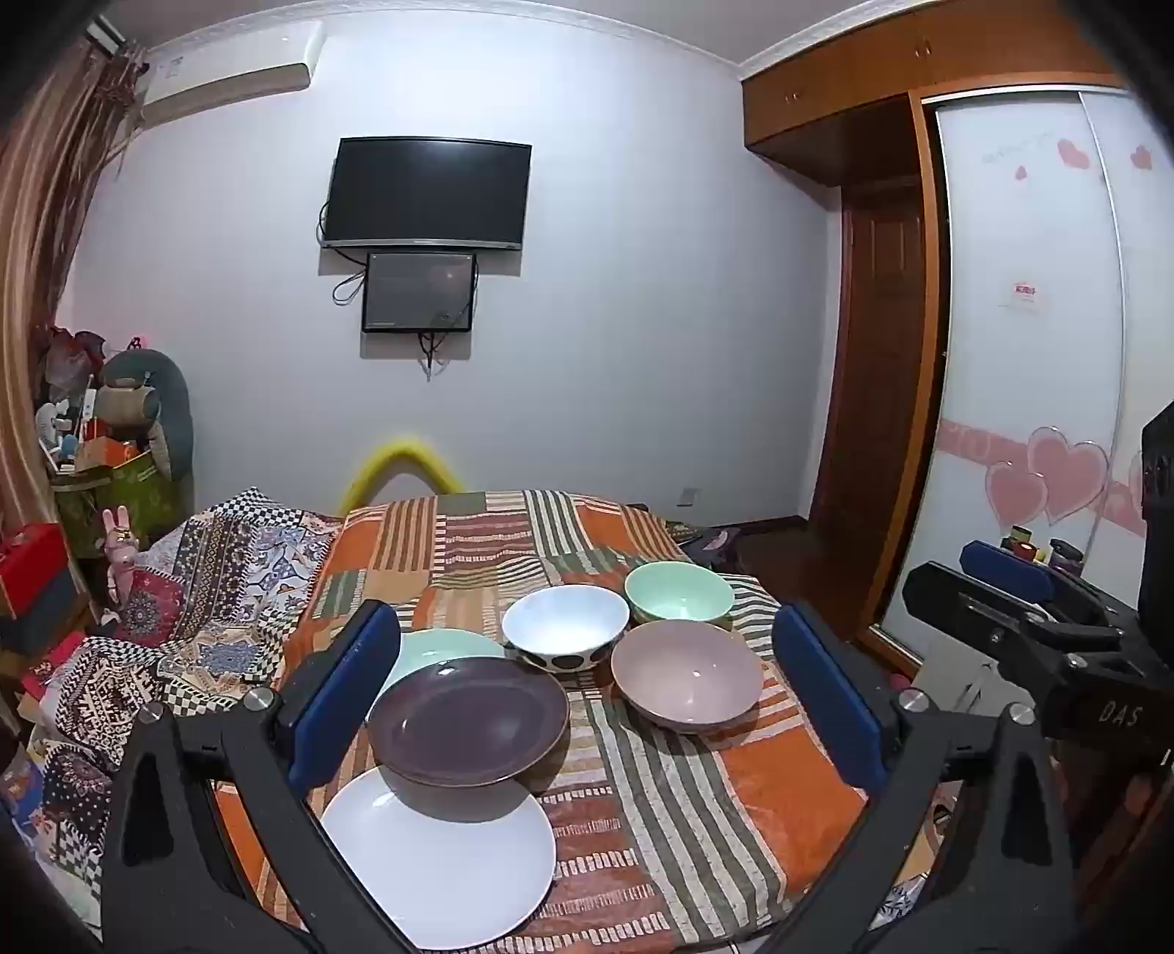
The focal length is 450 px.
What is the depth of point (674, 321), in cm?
186.2
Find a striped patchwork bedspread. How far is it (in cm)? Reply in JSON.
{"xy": [661, 808], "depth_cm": 30.8}
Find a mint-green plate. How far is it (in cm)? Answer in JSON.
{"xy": [441, 646], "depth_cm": 48.9}
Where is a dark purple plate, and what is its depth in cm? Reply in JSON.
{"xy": [468, 721], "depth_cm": 37.9}
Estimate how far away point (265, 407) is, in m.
1.355
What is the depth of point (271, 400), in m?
1.359
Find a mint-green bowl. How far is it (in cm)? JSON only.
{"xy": [679, 593], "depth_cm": 60.9}
